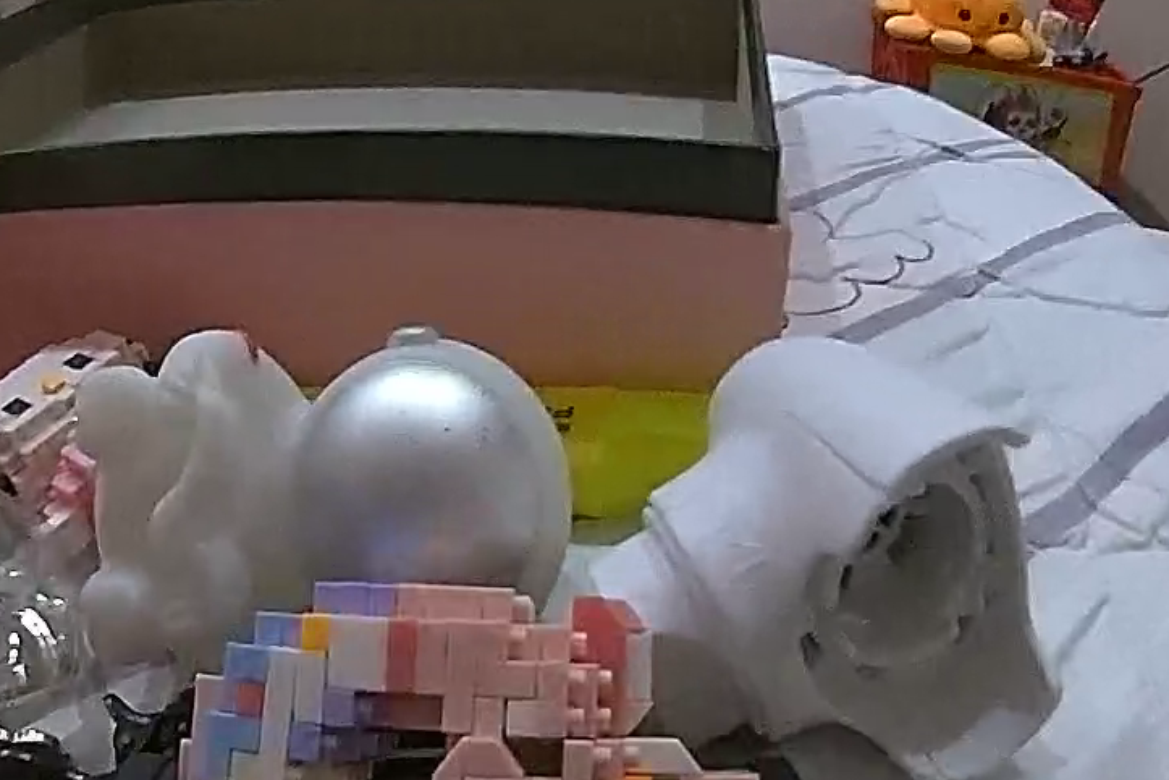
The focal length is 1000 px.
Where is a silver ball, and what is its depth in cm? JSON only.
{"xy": [440, 452], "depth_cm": 13.1}
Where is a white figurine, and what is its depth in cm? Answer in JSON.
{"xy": [181, 517], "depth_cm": 12.6}
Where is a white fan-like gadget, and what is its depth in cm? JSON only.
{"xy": [893, 581], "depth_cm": 12.1}
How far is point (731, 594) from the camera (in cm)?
11.3
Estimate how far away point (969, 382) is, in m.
0.190
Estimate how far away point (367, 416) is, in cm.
13.2
